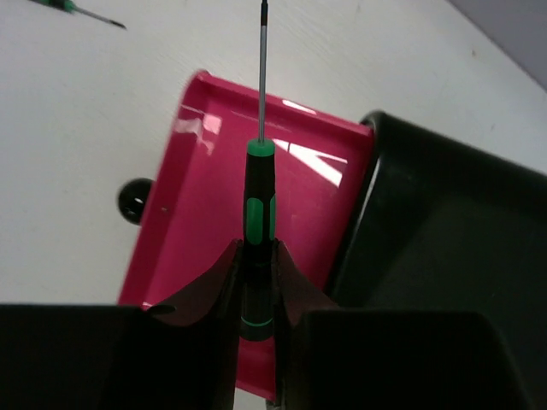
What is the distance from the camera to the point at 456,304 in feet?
0.59

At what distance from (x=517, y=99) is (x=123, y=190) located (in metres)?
0.41

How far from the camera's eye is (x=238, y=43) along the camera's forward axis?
33.1cm

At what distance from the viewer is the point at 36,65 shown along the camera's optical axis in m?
0.32

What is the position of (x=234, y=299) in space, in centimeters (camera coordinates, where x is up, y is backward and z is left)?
(-2.7, -10.0, 1.2)

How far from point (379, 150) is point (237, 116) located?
0.10 meters

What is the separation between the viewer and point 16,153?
1.066ft

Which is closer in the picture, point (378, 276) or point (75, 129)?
point (378, 276)

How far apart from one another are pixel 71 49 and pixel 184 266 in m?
0.25

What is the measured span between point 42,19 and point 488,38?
450 mm

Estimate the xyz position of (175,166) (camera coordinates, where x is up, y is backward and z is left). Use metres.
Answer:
(0.026, -0.204, 0.060)

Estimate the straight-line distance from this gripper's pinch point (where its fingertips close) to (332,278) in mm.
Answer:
52

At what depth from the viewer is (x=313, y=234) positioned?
224 millimetres

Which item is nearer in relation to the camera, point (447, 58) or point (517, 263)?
point (517, 263)

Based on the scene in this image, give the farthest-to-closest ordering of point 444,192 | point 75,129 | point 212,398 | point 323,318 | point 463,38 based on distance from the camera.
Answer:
point 463,38, point 75,129, point 444,192, point 212,398, point 323,318

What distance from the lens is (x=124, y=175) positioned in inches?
13.21

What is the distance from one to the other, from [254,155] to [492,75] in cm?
36.6

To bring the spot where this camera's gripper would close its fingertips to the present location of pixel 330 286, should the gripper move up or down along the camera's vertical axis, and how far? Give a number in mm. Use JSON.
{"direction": "down", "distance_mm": 24}

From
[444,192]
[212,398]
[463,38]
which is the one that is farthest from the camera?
[463,38]

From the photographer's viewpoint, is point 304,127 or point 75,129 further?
point 75,129

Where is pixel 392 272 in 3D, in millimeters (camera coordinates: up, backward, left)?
(-33, -177, -63)

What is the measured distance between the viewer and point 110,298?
1.139ft

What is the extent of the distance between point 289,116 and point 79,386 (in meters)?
0.19

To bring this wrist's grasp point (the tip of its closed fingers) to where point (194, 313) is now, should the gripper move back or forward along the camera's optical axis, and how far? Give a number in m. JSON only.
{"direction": "back", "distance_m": 0.079}

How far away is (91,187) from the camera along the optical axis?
1.096 ft

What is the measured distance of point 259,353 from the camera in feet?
0.74

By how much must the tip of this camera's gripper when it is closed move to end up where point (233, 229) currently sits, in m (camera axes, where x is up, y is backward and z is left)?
(0.004, -0.077, 0.021)
